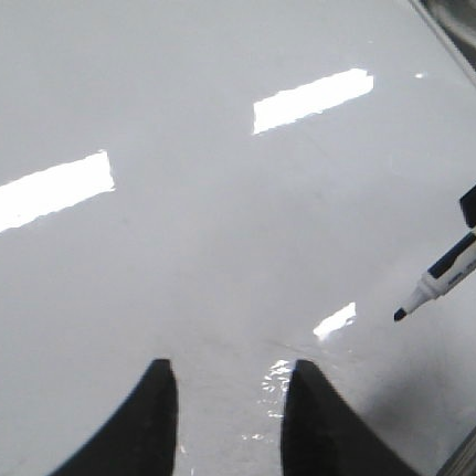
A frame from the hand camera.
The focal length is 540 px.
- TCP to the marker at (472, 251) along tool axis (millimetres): 157
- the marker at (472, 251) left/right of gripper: right
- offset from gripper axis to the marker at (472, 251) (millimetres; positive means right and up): 122, -28
